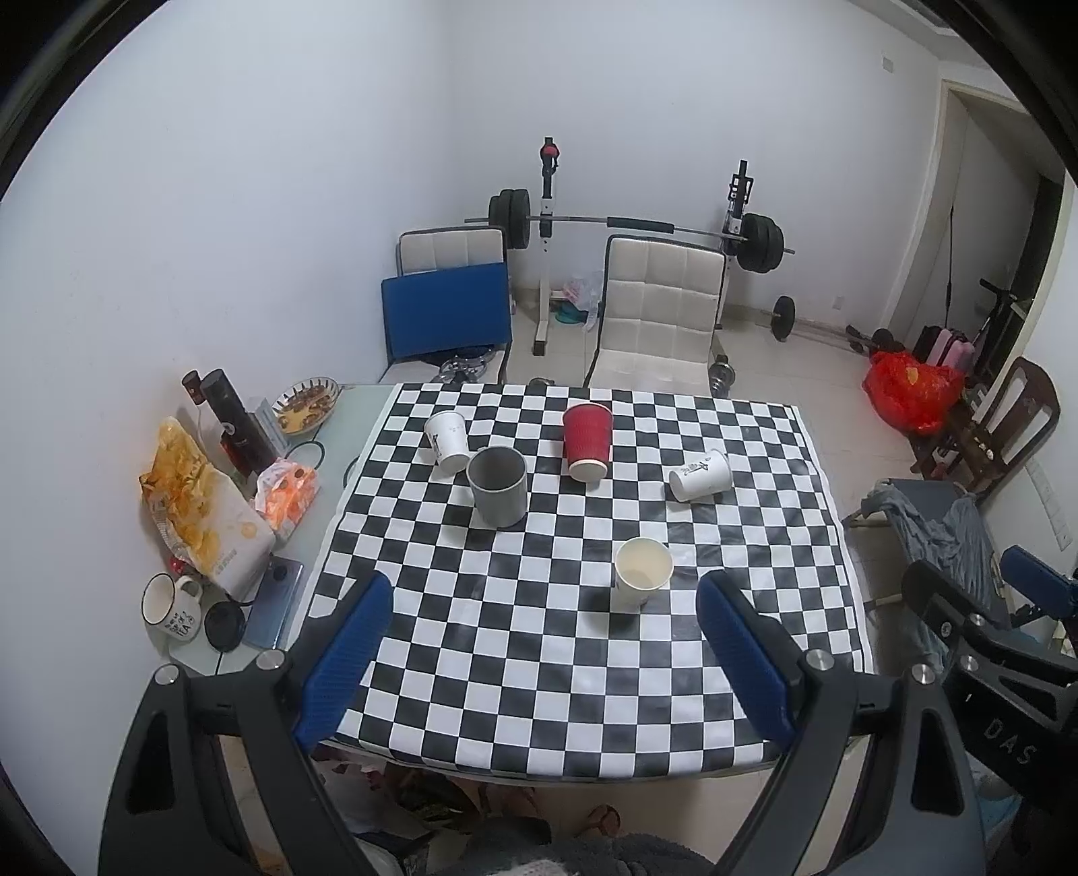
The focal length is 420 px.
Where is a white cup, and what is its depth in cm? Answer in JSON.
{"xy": [701, 478], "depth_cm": 62.3}
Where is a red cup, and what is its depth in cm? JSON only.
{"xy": [589, 424], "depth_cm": 67.7}
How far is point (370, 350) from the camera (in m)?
1.28
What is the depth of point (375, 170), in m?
1.05
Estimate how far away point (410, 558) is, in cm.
59.9
